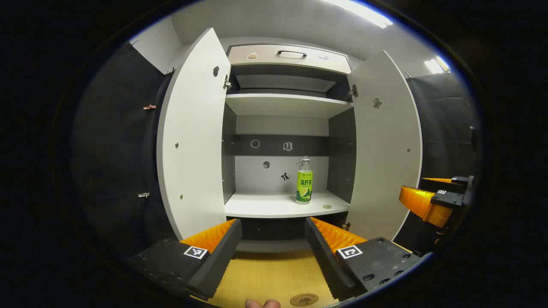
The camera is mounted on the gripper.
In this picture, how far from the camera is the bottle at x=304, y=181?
50.7 centimetres from the camera.

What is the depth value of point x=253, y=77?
It's about 52.5 centimetres away.

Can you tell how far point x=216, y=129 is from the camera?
36.3 centimetres from the camera.

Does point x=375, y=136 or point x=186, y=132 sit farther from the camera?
Point x=375, y=136 is the farther one.

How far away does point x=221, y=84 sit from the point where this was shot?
I'd estimate 35.9 centimetres.

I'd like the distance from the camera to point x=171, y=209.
Approximately 15.8 centimetres.

